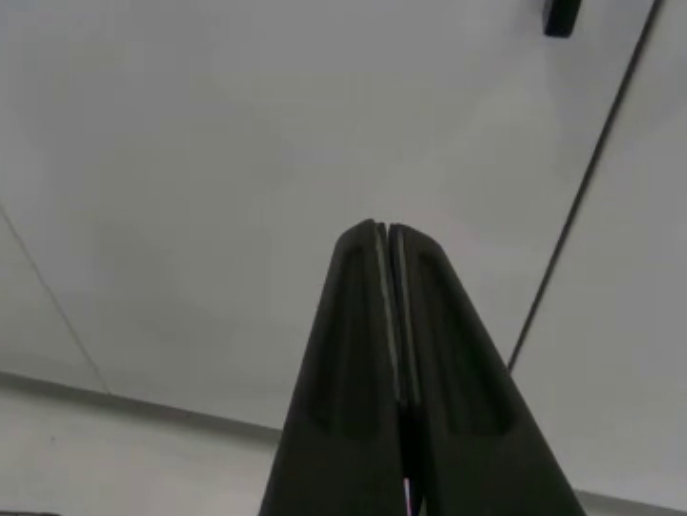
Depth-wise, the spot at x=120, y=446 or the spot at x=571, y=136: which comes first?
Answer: The spot at x=571, y=136.
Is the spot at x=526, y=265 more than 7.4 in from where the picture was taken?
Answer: Yes
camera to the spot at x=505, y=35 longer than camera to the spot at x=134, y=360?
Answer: No
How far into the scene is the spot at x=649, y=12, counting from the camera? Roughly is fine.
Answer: The camera is 10 in from the spot at x=649, y=12.
